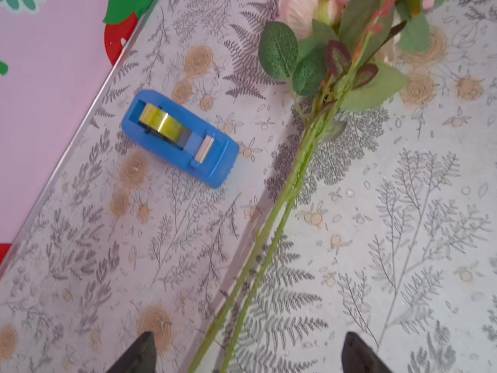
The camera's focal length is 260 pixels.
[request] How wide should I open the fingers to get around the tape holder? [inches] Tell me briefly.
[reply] Best guess: 2.0 inches.
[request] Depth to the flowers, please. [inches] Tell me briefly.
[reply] Close to 7.6 inches.
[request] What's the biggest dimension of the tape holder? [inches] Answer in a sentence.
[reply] It comes to about 4.7 inches.
